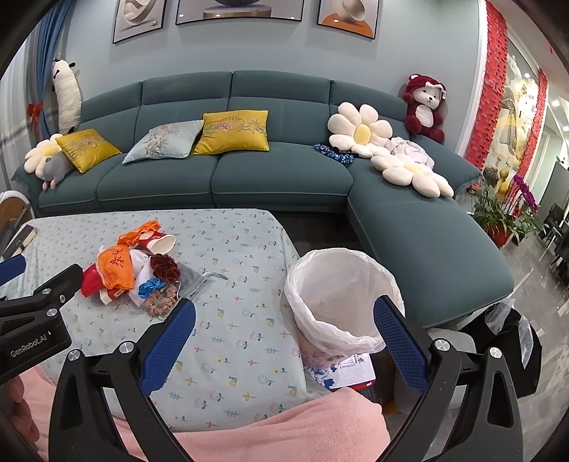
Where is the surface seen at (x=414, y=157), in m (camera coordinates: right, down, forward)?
(0.890, -0.570, 1.272)

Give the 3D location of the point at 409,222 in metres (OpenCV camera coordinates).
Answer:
(0.479, -0.066, 0.764)

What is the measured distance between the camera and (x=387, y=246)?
73.5cm

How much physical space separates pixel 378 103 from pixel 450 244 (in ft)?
4.23

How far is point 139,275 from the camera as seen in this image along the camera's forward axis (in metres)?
0.40

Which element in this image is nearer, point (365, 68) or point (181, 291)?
point (181, 291)

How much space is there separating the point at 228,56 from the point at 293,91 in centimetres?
57.9

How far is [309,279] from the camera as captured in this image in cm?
53.6

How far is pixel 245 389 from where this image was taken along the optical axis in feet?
0.95

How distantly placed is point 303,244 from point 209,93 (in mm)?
1232

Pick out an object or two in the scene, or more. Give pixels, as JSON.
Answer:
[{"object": "pink blanket", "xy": [284, 426]}]

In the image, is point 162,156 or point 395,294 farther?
point 162,156

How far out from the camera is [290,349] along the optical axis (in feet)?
1.16

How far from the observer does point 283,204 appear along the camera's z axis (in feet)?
3.59

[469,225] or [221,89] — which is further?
[221,89]

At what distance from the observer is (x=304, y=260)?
1.576ft

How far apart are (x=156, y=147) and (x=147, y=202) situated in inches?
12.44

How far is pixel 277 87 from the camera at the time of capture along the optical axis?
128.0 cm
